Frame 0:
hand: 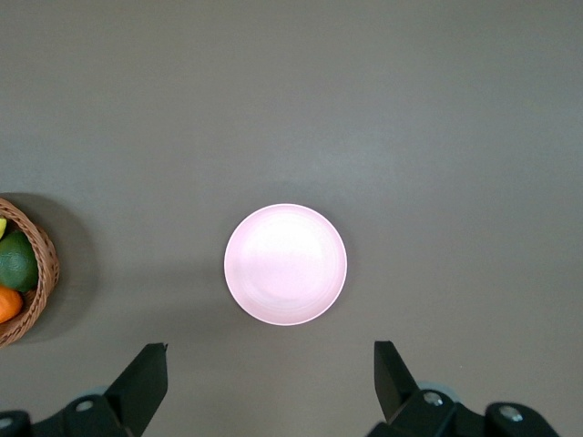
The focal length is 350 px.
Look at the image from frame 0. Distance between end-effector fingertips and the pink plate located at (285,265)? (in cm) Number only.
41.6
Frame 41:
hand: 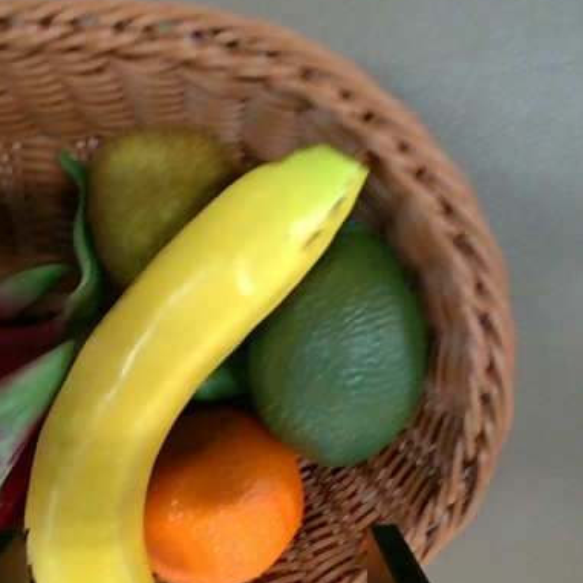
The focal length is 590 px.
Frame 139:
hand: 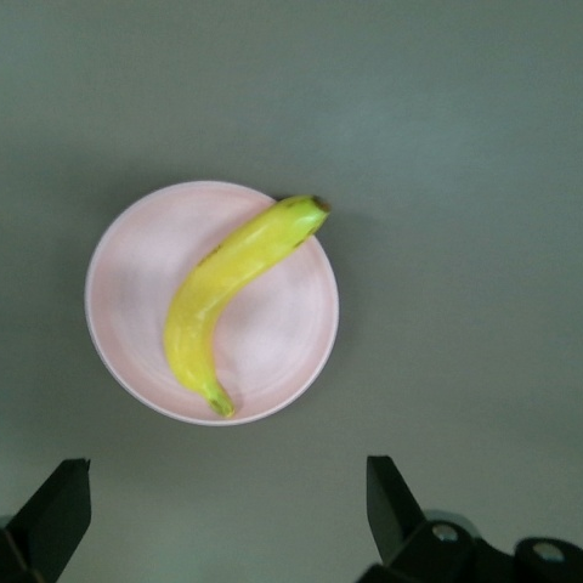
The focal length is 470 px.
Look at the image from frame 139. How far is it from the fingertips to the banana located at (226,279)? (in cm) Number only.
18.4
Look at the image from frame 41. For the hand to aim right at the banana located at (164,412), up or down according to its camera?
up
